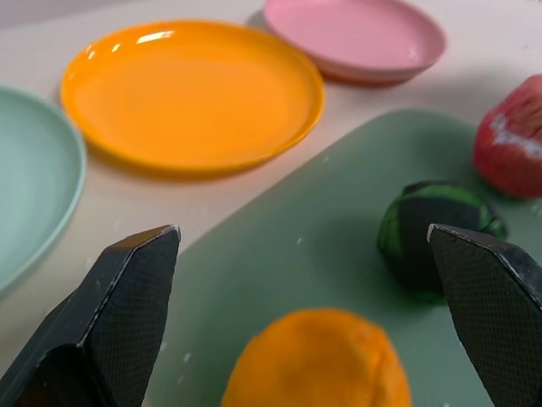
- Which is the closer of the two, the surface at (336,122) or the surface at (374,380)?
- The surface at (374,380).
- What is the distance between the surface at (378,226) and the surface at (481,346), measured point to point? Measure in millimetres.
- 145 millimetres.
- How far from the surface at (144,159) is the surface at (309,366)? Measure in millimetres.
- 163 millimetres.
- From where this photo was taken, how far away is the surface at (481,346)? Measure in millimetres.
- 78 millimetres.
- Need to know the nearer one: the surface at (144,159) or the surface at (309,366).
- The surface at (309,366).
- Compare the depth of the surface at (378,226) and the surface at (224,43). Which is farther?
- The surface at (224,43).
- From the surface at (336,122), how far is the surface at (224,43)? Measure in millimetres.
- 142 millimetres.
